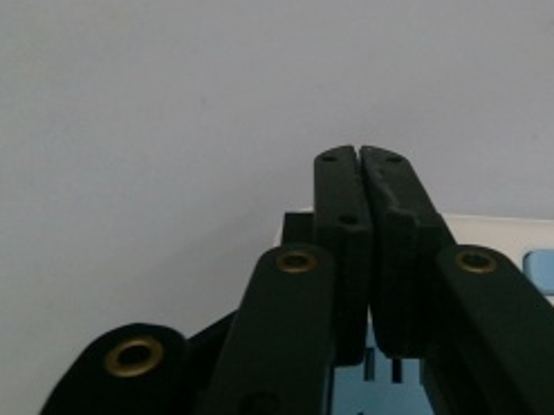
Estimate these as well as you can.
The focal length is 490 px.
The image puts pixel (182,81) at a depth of 0.19 meters.
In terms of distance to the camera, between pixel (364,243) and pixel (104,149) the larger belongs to pixel (104,149).
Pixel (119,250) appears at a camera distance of 0.16 meters.
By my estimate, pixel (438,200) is 0.16 meters from the camera.
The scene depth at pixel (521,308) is 0.06 meters.
